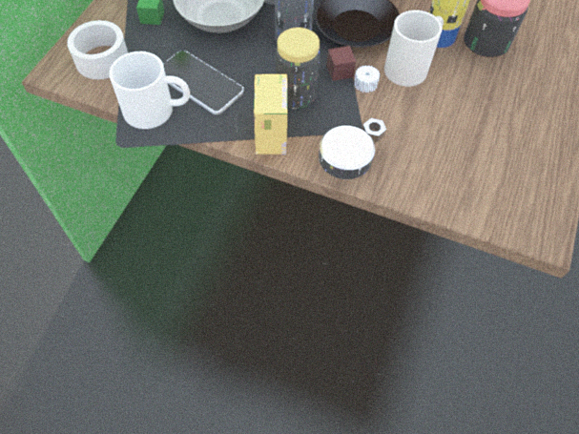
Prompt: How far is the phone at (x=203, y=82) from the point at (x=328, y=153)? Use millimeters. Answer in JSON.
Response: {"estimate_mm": 270}

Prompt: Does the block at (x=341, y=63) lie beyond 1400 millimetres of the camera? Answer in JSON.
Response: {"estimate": false}

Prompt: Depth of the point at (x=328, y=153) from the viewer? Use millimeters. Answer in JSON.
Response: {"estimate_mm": 850}

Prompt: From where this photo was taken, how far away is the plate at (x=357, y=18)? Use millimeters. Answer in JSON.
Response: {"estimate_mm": 1052}

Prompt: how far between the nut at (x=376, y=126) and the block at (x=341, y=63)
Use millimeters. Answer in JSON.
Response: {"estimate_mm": 127}

